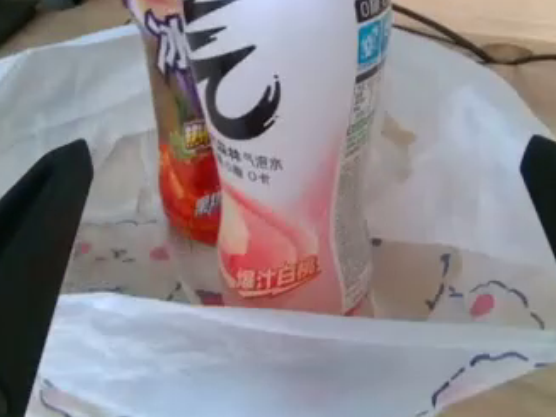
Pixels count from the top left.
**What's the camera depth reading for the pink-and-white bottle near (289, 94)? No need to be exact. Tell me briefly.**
Estimated at 16 centimeters.

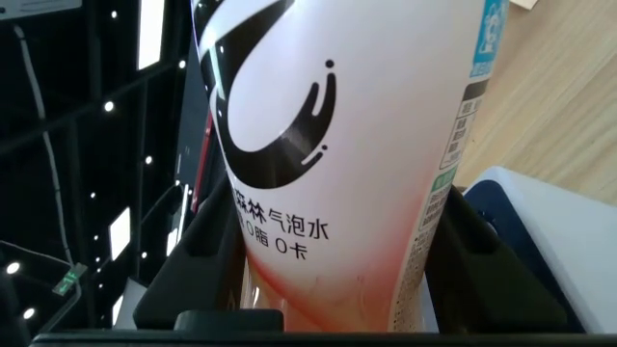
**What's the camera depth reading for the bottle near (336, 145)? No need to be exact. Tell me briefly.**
Estimated at 6 centimeters.

